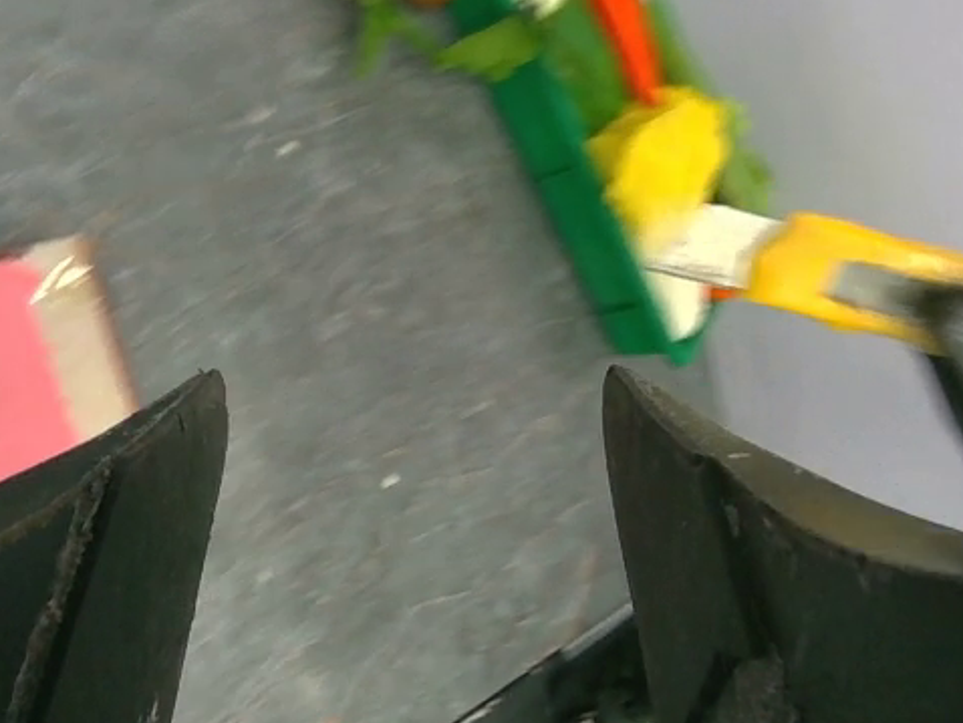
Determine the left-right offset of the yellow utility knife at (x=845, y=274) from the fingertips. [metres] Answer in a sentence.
The lateral shift required before the jaws line up with the yellow utility knife at (x=845, y=274) is 0.094 m to the right.

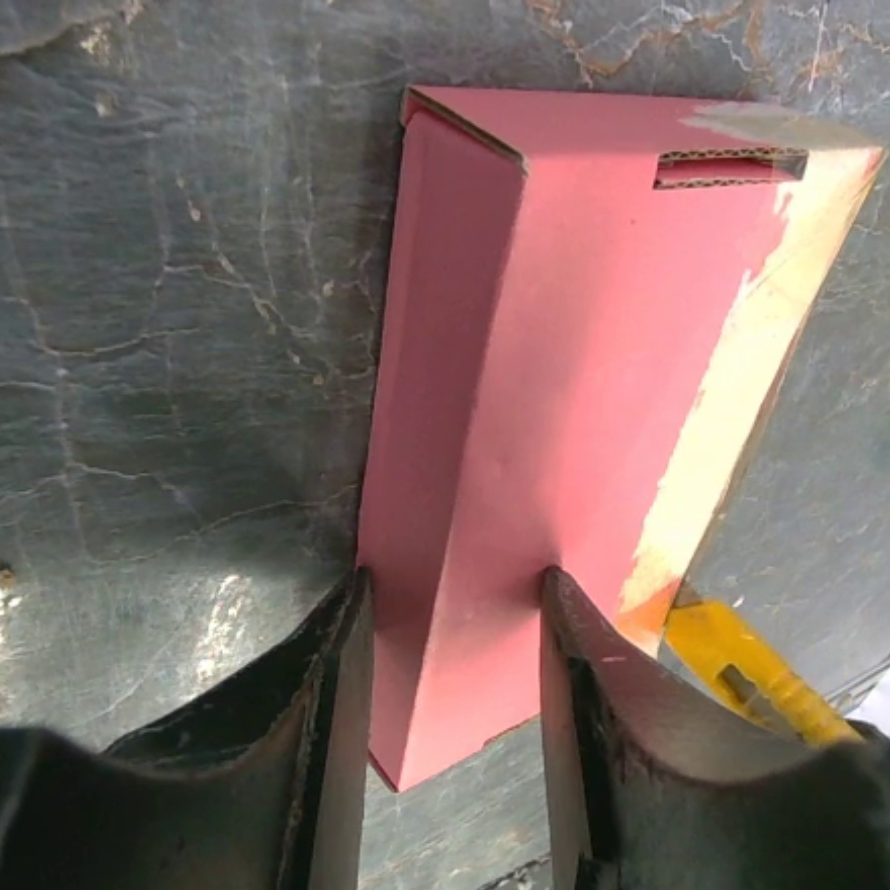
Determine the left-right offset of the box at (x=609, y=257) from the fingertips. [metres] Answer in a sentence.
The lateral shift required before the jaws line up with the box at (x=609, y=257) is 0.021 m to the right.

